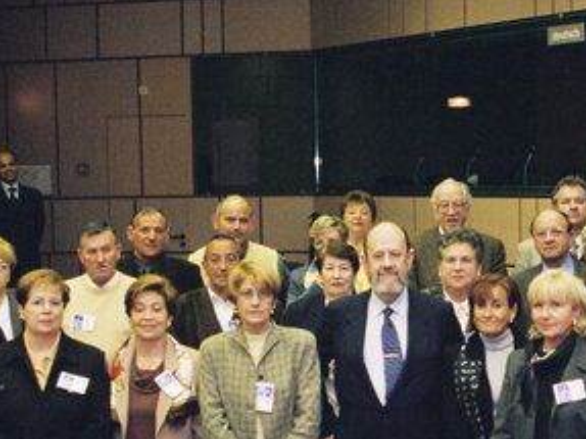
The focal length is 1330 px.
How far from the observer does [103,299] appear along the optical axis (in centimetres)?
554

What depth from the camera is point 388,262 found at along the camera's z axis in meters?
4.62

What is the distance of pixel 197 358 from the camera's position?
15.3 ft

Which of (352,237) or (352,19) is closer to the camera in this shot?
(352,237)

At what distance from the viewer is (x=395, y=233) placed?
4700 millimetres

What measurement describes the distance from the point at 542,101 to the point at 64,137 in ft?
16.6

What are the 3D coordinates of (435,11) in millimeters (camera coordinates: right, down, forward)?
(1118, -1623, 10423)

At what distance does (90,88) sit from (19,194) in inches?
59.8

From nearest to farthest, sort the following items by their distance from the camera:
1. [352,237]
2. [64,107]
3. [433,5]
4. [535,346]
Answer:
[535,346] → [352,237] → [433,5] → [64,107]

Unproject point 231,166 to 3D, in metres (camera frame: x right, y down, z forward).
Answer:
(-0.54, -0.48, 12.23)

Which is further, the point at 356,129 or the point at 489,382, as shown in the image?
the point at 356,129

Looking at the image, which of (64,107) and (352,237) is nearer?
(352,237)

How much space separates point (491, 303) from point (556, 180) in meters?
5.03

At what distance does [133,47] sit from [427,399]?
8.44 m

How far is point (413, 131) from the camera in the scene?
10831mm

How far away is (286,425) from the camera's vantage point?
4.50m

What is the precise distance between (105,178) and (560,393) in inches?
353

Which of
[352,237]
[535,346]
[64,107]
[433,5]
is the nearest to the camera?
[535,346]

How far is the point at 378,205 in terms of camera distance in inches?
446

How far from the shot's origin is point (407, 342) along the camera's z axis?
4.55 metres

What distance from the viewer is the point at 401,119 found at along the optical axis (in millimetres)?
10964

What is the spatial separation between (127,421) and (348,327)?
82cm

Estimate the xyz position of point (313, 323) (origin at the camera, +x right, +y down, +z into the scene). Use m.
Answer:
(0.08, 0.38, 4.85)
